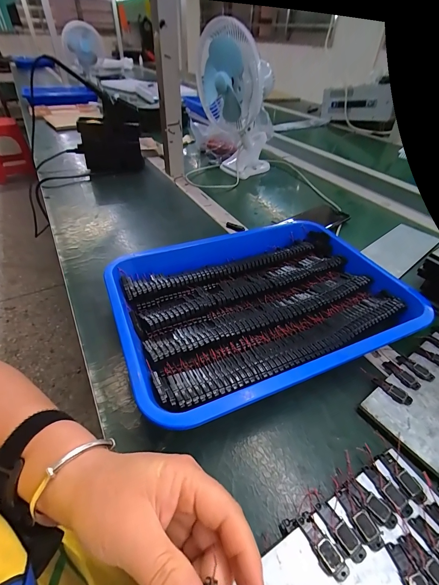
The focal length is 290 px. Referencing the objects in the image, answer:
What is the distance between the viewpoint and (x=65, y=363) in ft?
4.043

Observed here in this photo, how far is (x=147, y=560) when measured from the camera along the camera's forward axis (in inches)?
5.76

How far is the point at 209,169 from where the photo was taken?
2.775 ft

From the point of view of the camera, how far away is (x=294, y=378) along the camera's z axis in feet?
0.903

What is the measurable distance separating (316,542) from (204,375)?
15.0 cm

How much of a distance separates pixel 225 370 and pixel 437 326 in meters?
0.301

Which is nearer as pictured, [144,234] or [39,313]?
[144,234]

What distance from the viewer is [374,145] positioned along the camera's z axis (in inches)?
48.10

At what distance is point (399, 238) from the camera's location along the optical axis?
1.821 feet

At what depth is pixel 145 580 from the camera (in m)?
0.142

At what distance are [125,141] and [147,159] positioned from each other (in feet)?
0.409

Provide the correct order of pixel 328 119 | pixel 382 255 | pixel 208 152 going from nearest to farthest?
pixel 382 255
pixel 208 152
pixel 328 119

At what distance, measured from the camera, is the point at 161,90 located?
0.642 meters

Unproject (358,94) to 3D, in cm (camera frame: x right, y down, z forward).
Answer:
(57.6, -82.0, 120.7)

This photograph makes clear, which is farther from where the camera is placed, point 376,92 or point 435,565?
point 376,92

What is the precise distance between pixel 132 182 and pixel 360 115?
1.021 metres

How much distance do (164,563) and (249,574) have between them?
0.044 m

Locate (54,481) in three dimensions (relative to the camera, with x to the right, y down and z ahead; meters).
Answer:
(-0.107, 0.122, 0.189)

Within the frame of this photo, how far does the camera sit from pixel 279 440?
27.5cm

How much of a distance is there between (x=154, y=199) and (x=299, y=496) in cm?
63.3

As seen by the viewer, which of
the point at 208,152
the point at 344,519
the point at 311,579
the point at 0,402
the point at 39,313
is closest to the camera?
the point at 311,579

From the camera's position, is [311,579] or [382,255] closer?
[311,579]

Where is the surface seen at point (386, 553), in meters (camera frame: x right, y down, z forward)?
(0.117, 0.183, 0.205)
